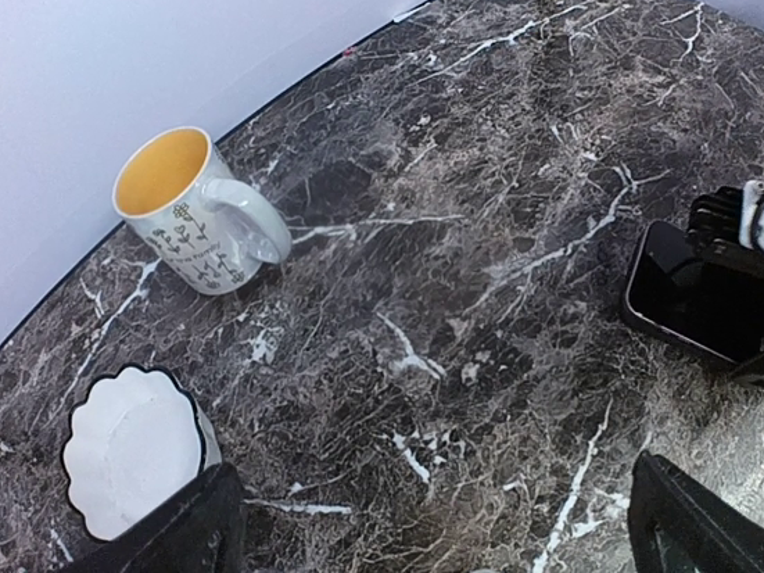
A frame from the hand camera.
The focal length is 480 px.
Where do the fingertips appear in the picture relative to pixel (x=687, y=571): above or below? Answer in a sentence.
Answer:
In the picture, the fingertips are above pixel (x=687, y=571).
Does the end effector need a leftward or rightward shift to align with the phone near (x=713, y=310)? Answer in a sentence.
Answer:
In the photo, the phone near (x=713, y=310) is found to the right of the gripper.
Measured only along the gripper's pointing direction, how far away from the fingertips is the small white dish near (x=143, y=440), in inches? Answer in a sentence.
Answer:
Along the gripper's pointing direction, the small white dish near (x=143, y=440) lies ahead of the fingertips by 5.9 in.
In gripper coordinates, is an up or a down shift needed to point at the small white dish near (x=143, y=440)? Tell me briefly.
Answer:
It's down in the gripper's frame.
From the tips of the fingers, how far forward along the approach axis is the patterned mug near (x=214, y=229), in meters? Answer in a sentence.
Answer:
Measured along the approach axis, the fingertips are short of the patterned mug near (x=214, y=229) by 0.230 m.
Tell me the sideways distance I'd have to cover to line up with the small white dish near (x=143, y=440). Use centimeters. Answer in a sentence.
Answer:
In the left-right direction, the small white dish near (x=143, y=440) is displaced from the claw by 22.2 cm left.
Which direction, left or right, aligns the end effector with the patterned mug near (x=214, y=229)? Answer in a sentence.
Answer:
Horizontally, the patterned mug near (x=214, y=229) is offset from the gripper to the left.
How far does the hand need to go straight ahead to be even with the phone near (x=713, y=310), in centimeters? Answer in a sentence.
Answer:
Looking down the gripper's axis, the fingertips are behind the phone near (x=713, y=310) by 18.7 cm.
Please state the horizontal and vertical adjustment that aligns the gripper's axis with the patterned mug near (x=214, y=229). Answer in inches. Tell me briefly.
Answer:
Move 6.1 in left and 1.3 in down.
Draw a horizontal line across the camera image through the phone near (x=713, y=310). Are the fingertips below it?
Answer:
Yes.
